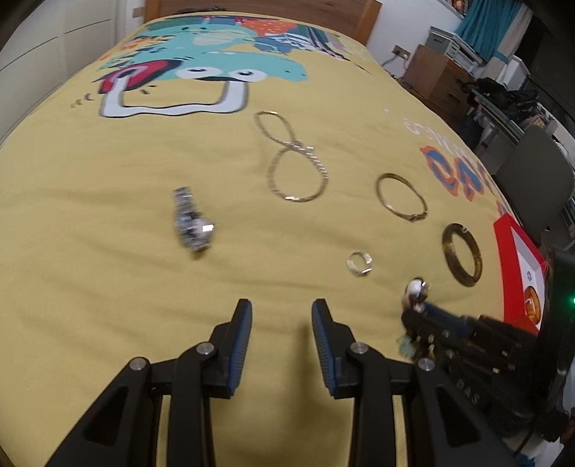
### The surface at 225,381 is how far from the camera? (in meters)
about 0.063 m

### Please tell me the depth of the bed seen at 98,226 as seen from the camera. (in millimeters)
about 137 mm

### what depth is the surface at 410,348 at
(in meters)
about 0.139 m

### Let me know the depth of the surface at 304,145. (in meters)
about 0.238 m

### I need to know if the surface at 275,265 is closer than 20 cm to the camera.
yes

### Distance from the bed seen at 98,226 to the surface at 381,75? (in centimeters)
about 112.5 cm

